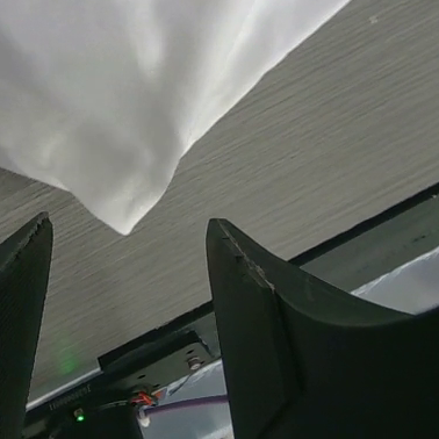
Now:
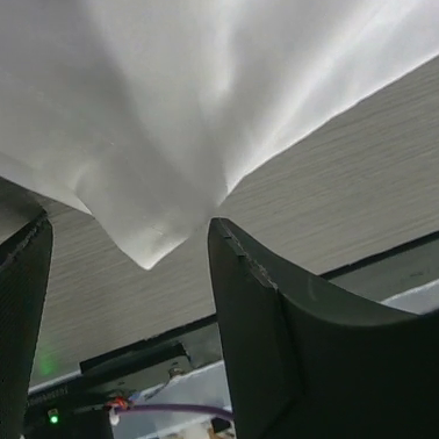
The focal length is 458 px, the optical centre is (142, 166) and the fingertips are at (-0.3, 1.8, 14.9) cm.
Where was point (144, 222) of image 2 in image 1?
[113, 188]
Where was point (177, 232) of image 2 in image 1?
[145, 196]
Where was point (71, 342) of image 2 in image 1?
[83, 334]
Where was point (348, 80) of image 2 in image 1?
[272, 35]
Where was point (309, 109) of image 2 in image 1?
[241, 66]
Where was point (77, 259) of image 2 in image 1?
[68, 241]
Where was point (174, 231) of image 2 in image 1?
[143, 195]
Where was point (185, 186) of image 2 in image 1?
[145, 153]
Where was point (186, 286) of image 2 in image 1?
[183, 265]
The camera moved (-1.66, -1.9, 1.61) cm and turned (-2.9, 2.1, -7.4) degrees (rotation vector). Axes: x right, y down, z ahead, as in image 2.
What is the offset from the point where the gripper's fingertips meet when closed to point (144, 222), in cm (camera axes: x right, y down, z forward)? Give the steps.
Same point in image 1: (113, 188)
Lens distortion: small
Corrected for the turn = (113, 188) rotated by (2.9, -2.1, 7.4) degrees = (95, 160)
Shift in y = 160 - 222 = -62 px
Pixels from centre = 160 - 166 = -6 px
Depth = (focal length * move down - pixels from centre * move ahead) / shift = (458 * (-1.9) - (-6) * 1.61) / (-62) = (-870.2 - (-9.66)) / (-62) = -860.54 / (-62) = 13.9 cm
Right of the camera = (x - centre x) * depth / focal length = (144 - 142) * 13.9 / 458 = 0.1 cm
Down from the camera = (y - centre y) * depth / focal length = (222 - 166) * 13.9 / 458 = 1.7 cm
From the fingertips = (right, down, depth) - fingertips = (0.1, 1.7, 13.9) - (-0.3, 1.8, 14.9) = (0.4, -0.1, -1.0) cm
Is that point where the fingertips would close? yes
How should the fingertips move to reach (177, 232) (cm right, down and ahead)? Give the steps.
Same point in image 1: (145, 196)
Lens distortion: small
Corrected for the turn = (145, 196) rotated by (2.9, -2.1, 7.4) degrees = (126, 172)
Shift in y = 172 - 232 = -60 px
Pixels from centre = 172 - 166 = 6 px
Depth = (focal length * move down - pixels from centre * move ahead) / shift = (458 * (-1.9) - 6 * 1.61) / (-60) = (-870.2 - 9.66) / (-60) = -879.86 / (-60) = 14.7 cm
Right of the camera = (x - centre x) * depth / focal length = (177 - 142) * 14.7 / 458 = 1.1 cm
Down from the camera = (y - centre y) * depth / focal length = (232 - 166) * 14.7 / 458 = 2.1 cm
From the fingertips = (right, down, depth) - fingertips = (1.1, 2.1, 14.7) - (-0.3, 1.8, 14.9) = (1.4, 0.3, -0.2) cm
Is that point where the fingertips would close? yes
